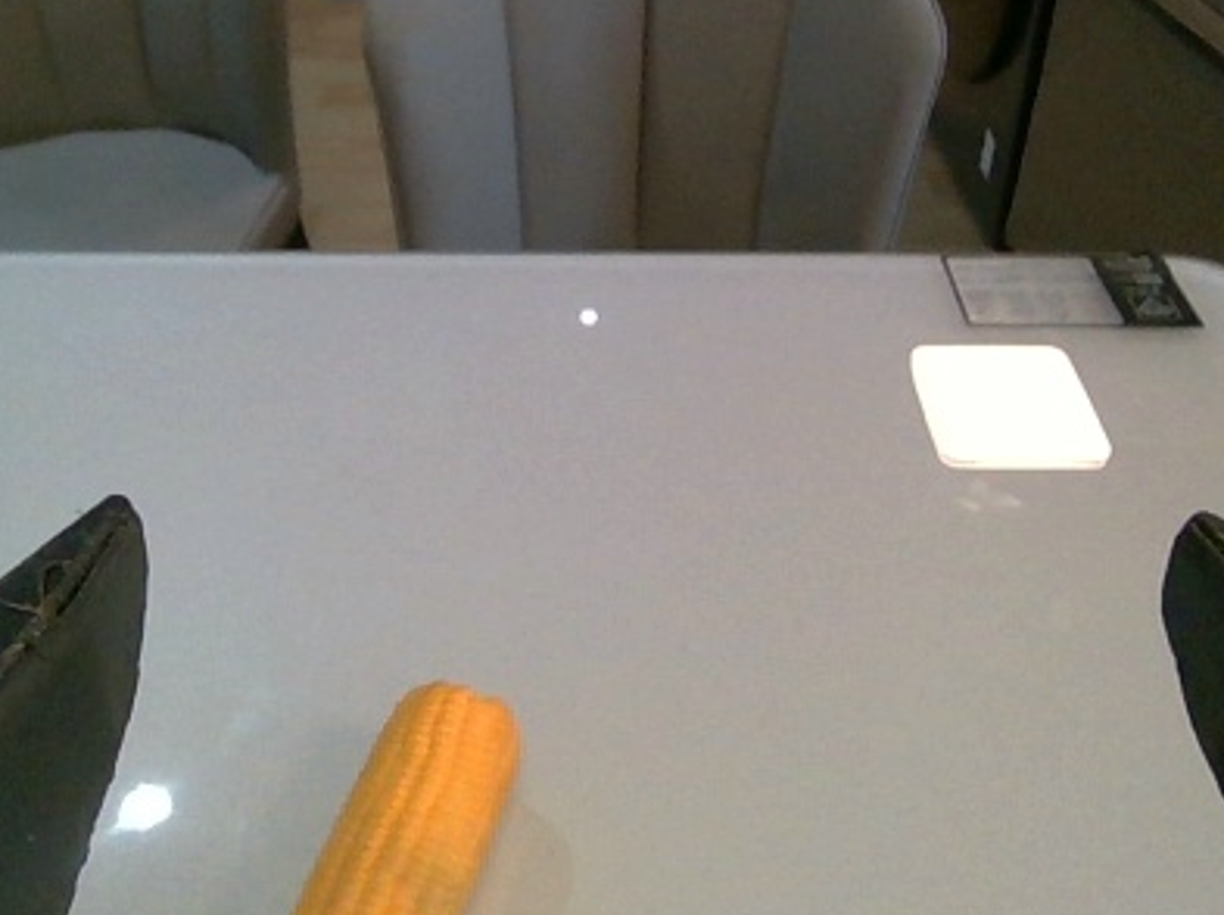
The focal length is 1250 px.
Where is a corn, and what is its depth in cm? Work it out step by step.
Pixel: (390, 848)
Endpoints: (333, 831), (473, 891)
Span in the image = √((473 - 333)² + (891 - 831)²) = 152 px
True span ≈ 4.8 cm
Depth = focal length × true span / span in the image = 1250 × 4.8 / 152 = 39.5 cm
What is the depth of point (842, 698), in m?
0.502
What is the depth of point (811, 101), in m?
1.012
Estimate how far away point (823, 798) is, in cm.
46.1
